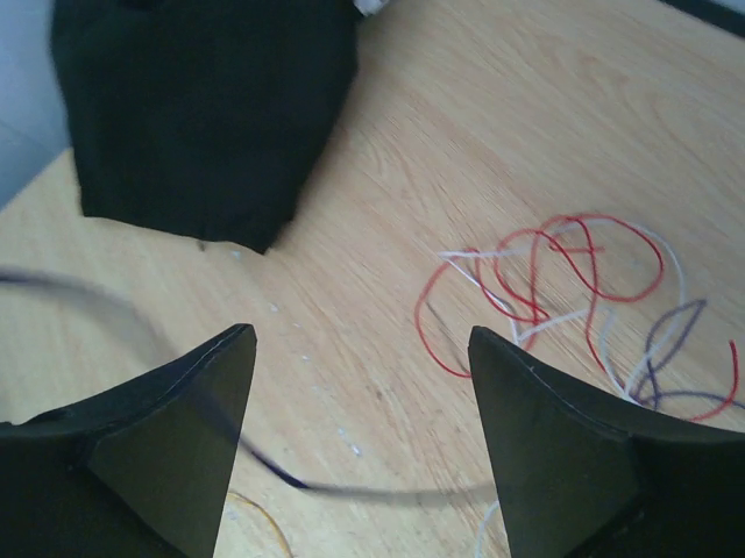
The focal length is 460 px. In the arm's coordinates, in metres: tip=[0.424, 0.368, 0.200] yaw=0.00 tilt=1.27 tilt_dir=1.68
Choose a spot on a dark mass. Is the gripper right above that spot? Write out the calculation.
Dark mass: at (197, 117)
Where the gripper would land: (458, 401)
Error right in the picture ≈ -0.195 m
Error up in the picture ≈ 0.236 m
Picture right, in the arm's axes = (cos(yaw), sin(yaw)) = (cos(0.00), sin(0.00)) = (1.000, 0.000)
Picture up, in the arm's axes = (-sin(yaw), cos(yaw)) = (0.000, 1.000)
Move = error right × picture right + error up × picture up = -0.195 × (1.000, 0.000) + 0.236 × (0.000, 1.000) = (-0.195, 0.236) m
New position = tip + move = (0.424, 0.368) + (-0.195, 0.236) = (0.229, 0.604) m
Distance to move = √((-0.195)² + 0.236²) = 0.306 m
Lined up (within 0.02 m)? 0.306 ≥ 0.02, so no
